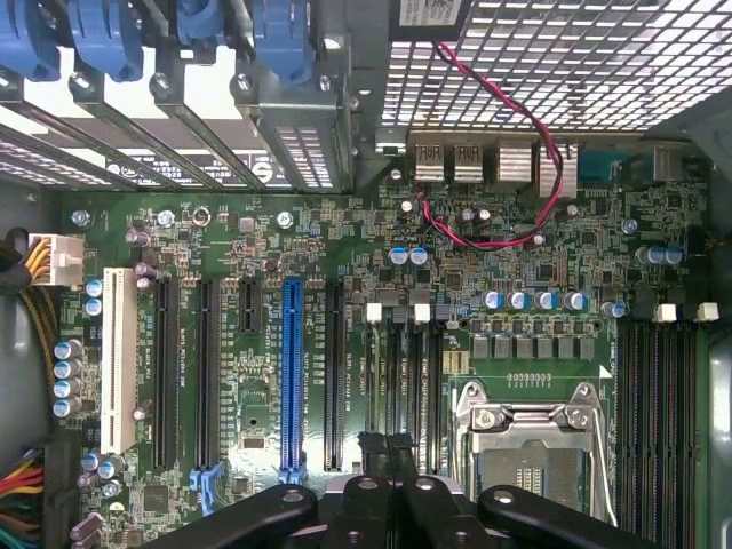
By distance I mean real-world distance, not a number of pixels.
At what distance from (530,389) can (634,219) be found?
3.99 inches

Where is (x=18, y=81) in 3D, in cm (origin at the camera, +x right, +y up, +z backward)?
(-8.8, 5.0, -11.3)

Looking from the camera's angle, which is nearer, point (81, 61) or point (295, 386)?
point (81, 61)

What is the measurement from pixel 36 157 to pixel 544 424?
0.805 ft

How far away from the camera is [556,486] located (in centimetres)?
22.1

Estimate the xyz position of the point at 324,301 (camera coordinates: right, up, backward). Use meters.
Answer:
(-0.020, -0.011, -0.224)

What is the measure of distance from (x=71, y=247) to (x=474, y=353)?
0.199m

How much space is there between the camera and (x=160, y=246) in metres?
0.223

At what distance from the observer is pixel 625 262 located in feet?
0.741

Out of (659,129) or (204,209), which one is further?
(204,209)

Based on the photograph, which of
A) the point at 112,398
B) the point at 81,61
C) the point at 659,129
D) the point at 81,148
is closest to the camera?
the point at 81,61

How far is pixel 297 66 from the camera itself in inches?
4.16

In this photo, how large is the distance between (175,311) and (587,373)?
207mm

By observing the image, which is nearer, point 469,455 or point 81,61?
point 81,61

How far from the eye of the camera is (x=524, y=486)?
221 mm

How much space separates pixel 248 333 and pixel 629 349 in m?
0.188

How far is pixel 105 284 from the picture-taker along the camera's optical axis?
0.207m

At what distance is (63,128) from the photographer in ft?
0.448

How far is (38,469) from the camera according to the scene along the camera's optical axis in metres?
0.197

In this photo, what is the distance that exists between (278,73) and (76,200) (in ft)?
0.557

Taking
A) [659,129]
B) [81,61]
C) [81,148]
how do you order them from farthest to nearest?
1. [659,129]
2. [81,148]
3. [81,61]

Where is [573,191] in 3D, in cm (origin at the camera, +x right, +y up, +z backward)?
(9.1, 3.9, -19.6)

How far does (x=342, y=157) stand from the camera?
166mm
